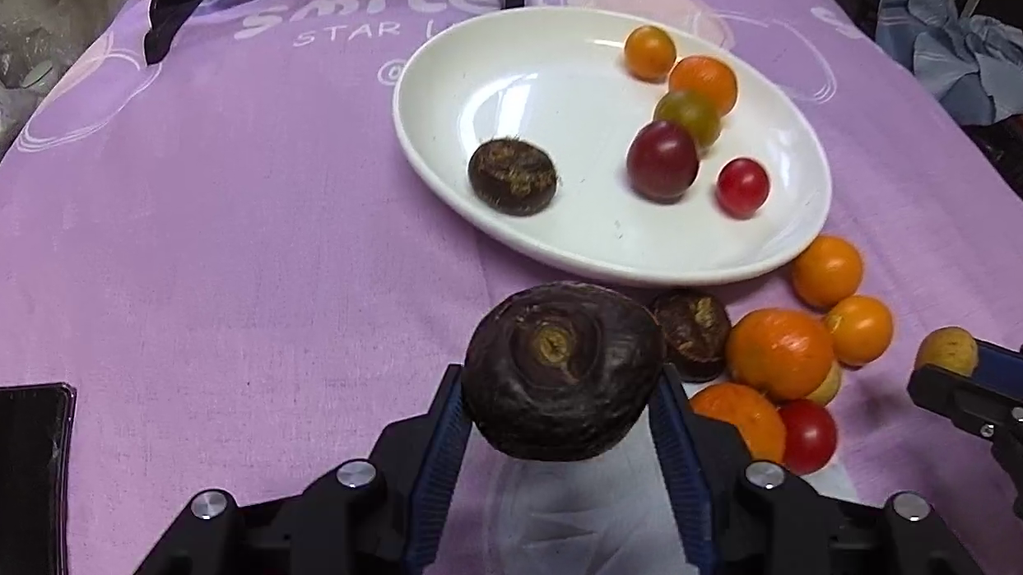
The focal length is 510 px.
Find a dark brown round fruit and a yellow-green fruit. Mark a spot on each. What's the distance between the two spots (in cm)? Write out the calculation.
Dark brown round fruit: pixel (563, 372), depth ≈ 10.5 cm
Yellow-green fruit: pixel (947, 351), depth ≈ 14.8 cm
Difference in the image plane ≈ 14.7 cm
Depth difference = 14.8 − 10.5 = 4.3 cm
Distance = √(difference in the image plane² + depth difference²) = √(14.7² + 4.3²) = 15.3 cm
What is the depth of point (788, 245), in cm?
22.4
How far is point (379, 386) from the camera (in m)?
0.188
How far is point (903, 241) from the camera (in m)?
0.282
